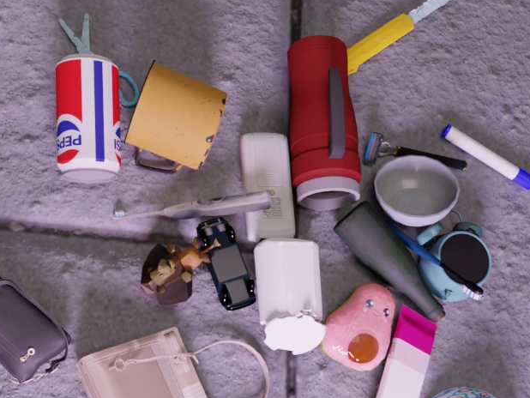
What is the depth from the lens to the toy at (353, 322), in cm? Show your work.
Opposite edges: (362, 284), (361, 371)
True span parallel to the image plane ≈ 10.4 cm
Apparent span = √((362 − 361)² + (371 − 284)²) = 87 px
Focal length ≈ 790 px
Depth = focal length × true span ÷ apparent span = 790 × 10.4 ÷ 87 = 94.4 cm
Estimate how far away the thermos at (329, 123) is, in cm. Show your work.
Opposite edges: (316, 35), (330, 210)
True span parallel to the image plane ≈ 21.4 cm
Apparent span = √((330 − 316)² + (210 − 35)²) = 176 px
Depth = focal length × true span ÷ apparent span = 790 × 21.4 ÷ 176 = 96.1 cm
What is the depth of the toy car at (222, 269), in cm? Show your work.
Opposite edges: (210, 218), (243, 308)
True span parallel to the image plane ≈ 11.3 cm
Apparent span = √((243 − 210)² + (308 − 218)²) = 96 px
Depth = focal length × true span ÷ apparent span = 790 × 11.3 ÷ 96 = 93.0 cm
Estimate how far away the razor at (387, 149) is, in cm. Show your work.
Opposite edges: (369, 138), (464, 169)
True span parallel to the image plane ≈ 13.2 cm
Apparent span = √((464 − 369)² + (169 − 138)²) = 100 px
Depth = focal length × true span ÷ apparent span = 790 × 13.2 ÷ 100 = 104.3 cm
